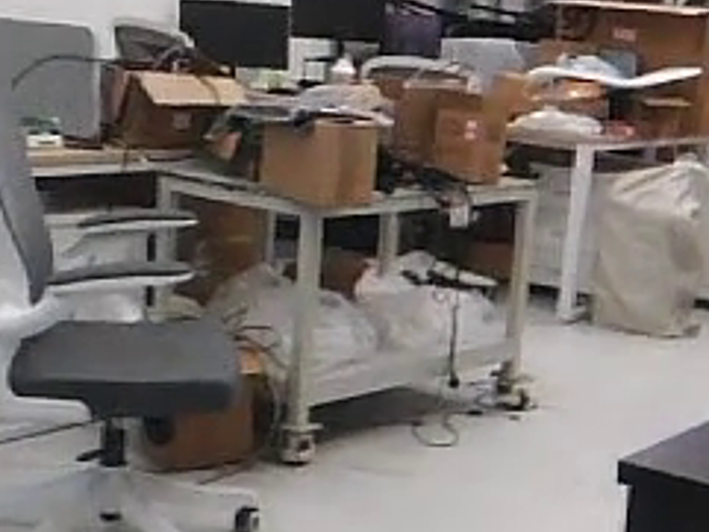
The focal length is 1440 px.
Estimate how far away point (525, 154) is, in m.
5.487
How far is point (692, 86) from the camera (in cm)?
575.4
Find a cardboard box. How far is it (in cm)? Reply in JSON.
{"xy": [172, 110], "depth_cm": 360.0}
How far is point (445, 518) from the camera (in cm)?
327.6
